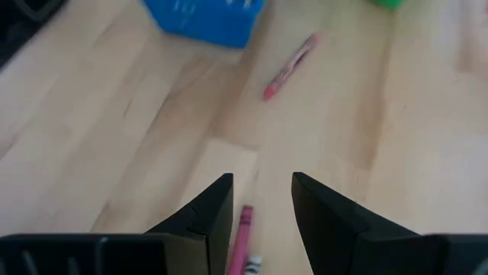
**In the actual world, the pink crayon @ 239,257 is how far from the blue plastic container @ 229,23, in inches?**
Looks like 7.2 inches.

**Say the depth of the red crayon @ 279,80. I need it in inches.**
Its depth is about 8.9 inches.

